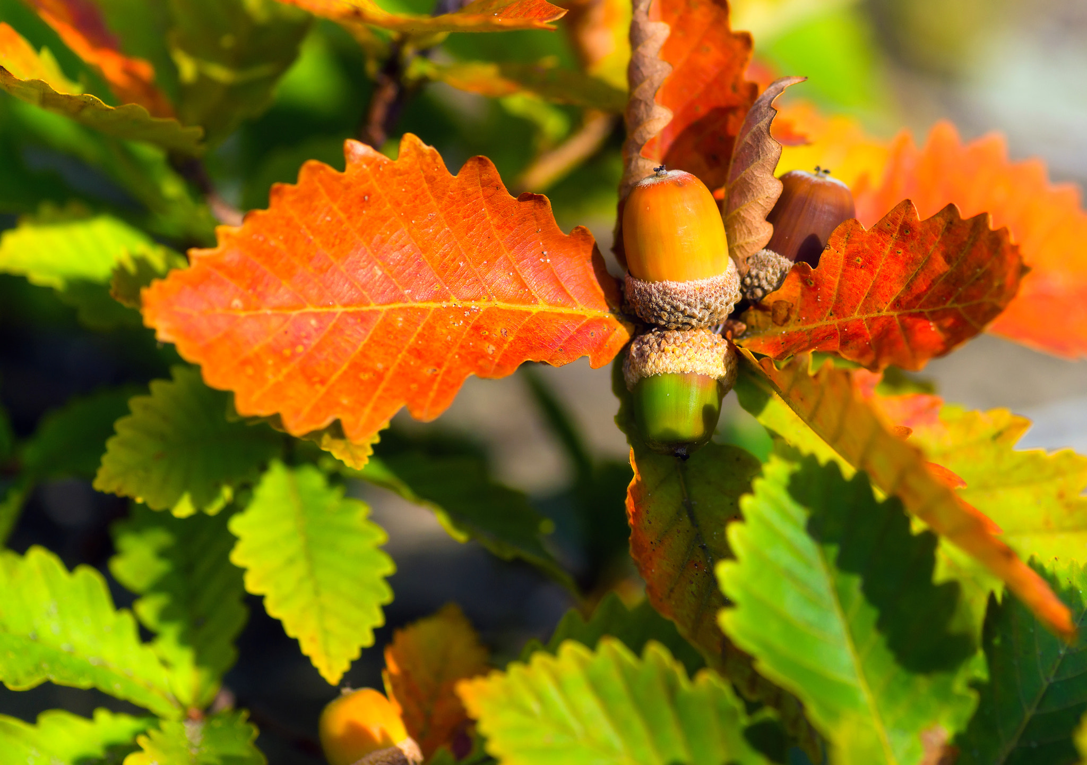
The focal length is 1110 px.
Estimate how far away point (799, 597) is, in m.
0.143
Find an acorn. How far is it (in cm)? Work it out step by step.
Location: (677, 253)
Endpoints: (658, 168), (692, 326)
Size in the image = √((692 - 658)² + (326 - 168)²) = 162 px
True size ≈ 2.3 cm
Distance = focal length × true size / size in the image = 1110 × 2.3 / 162 = 15.8 cm
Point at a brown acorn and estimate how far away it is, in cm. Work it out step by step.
Location: (808, 213)
Endpoints: (785, 257), (829, 171)
Size in the image = √((829 - 785)² + (257 - 171)²) = 97 px
True size ≈ 1.5 cm
Distance = focal length × true size / size in the image = 1110 × 1.5 / 97 = 17.2 cm
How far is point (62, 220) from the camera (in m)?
0.210
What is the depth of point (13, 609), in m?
0.184
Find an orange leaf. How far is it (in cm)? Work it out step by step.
Location: (385, 294)
Endpoints: (147, 320), (603, 268)
Size in the image = √((603 - 147)² + (320 - 268)²) = 459 px
True size ≈ 6.3 cm
Distance = focal length × true size / size in the image = 1110 × 6.3 / 459 = 15.2 cm
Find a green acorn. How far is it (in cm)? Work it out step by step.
Location: (678, 387)
Endpoints: (667, 453), (687, 330)
Size in the image = √((687 - 667)² + (453 - 330)²) = 125 px
True size ≈ 1.8 cm
Distance = focal length × true size / size in the image = 1110 × 1.8 / 125 = 16.0 cm
